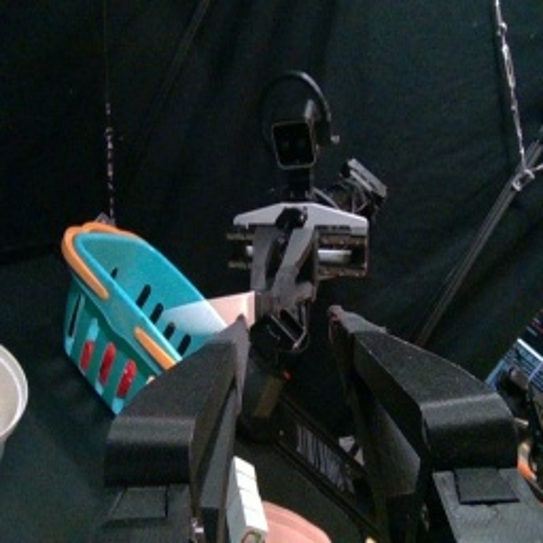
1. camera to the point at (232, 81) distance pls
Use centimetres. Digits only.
74.2
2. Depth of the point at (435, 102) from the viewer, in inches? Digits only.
27.5
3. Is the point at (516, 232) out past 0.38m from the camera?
Yep.
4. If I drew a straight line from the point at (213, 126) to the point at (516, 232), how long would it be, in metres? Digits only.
0.682
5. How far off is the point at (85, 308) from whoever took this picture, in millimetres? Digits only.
379
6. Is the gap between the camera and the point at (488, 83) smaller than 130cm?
Yep.
